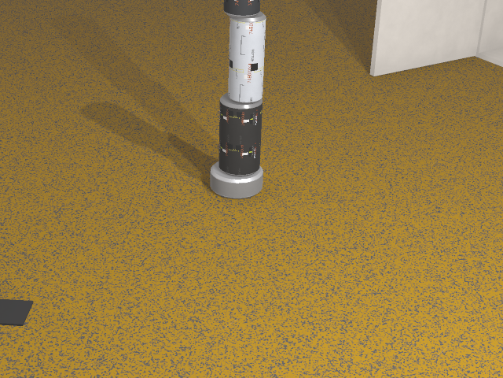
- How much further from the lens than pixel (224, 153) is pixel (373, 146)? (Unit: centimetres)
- about 21 cm
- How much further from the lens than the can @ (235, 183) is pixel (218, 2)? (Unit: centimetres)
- about 97 cm
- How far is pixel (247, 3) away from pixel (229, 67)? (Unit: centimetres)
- about 11 cm
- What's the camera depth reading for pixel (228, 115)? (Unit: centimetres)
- about 134 cm
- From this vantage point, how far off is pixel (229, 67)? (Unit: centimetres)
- about 132 cm
